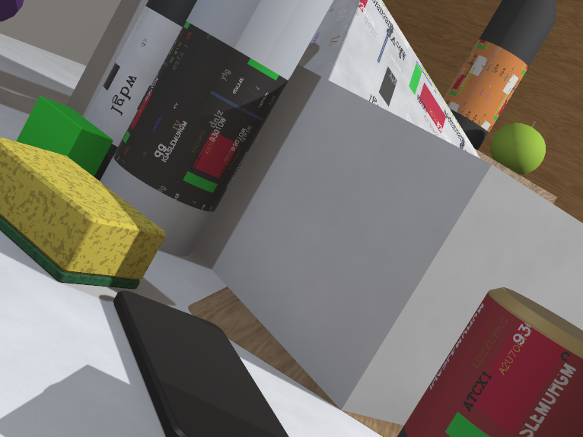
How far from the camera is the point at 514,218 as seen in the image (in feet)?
1.591

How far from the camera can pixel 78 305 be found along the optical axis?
41.0 centimetres

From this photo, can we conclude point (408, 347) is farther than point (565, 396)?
Yes

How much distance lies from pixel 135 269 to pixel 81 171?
8.0 cm

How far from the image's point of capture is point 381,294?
0.484 m

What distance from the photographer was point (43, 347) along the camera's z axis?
34.7cm

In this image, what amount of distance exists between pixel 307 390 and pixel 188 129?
8.15 inches

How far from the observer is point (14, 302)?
37.3 cm

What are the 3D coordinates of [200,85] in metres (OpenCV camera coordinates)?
(-0.064, -0.094, 0.566)

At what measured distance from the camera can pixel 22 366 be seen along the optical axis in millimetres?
321

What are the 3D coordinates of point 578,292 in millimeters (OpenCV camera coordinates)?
(199, 52, 553)

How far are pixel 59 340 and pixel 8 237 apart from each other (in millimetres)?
111

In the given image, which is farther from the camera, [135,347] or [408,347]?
[408,347]

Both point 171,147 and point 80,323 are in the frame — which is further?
point 171,147

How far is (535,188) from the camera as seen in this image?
1125 mm

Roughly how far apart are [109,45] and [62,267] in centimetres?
53.2

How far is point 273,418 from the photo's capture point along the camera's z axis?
388 millimetres
